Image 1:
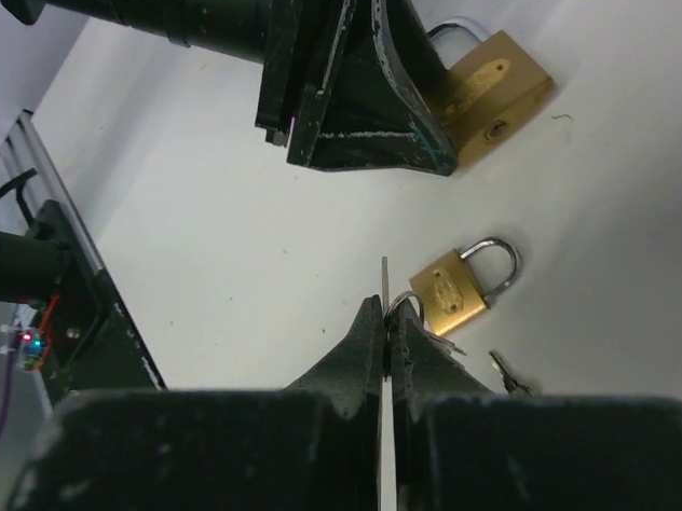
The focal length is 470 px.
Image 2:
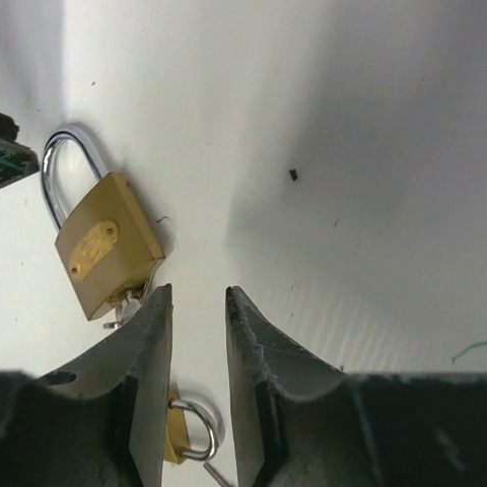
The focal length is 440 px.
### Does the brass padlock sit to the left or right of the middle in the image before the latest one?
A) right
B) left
A) right

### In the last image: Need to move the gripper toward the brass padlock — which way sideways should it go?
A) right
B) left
B) left

